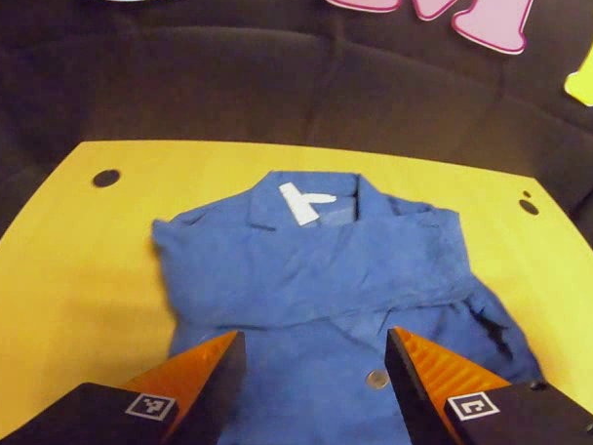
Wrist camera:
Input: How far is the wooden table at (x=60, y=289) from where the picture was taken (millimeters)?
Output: ~305 mm
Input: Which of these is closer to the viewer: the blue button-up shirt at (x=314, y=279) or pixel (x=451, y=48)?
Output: the blue button-up shirt at (x=314, y=279)
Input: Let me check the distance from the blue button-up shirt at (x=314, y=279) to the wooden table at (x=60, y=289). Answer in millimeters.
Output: ~323 mm
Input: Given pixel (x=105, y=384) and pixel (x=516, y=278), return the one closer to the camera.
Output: pixel (x=105, y=384)
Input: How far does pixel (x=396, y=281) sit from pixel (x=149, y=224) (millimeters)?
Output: ~336 mm
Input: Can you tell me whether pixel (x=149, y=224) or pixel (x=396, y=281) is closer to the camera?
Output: pixel (x=396, y=281)
